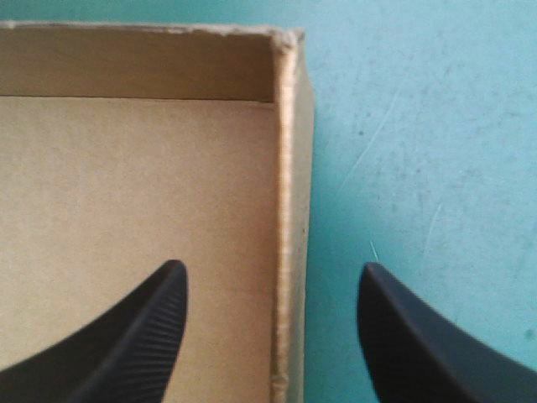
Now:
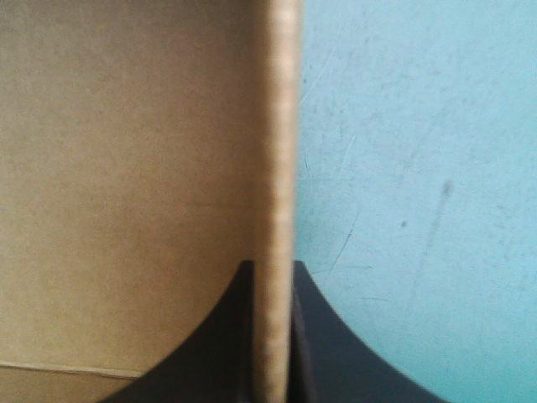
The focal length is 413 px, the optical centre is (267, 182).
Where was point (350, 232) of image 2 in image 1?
hidden
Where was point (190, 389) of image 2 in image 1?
on the gripper
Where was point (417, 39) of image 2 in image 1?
[526, 58]
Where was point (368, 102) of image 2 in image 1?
[458, 155]
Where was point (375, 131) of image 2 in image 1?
[472, 195]
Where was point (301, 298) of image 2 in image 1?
on the gripper
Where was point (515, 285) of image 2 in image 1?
out of view
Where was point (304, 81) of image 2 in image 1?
[361, 133]
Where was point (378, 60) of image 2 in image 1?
[469, 94]
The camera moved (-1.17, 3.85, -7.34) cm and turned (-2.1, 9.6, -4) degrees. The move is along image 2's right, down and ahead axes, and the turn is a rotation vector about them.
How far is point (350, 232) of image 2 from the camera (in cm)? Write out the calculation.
In image 1: hidden, so can't triangulate
Depth by eye ~ 28.4 cm
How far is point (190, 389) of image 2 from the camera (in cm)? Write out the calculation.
In image 1: it moves with the camera, so can't triangulate
Depth by eye ~ 6.2 cm
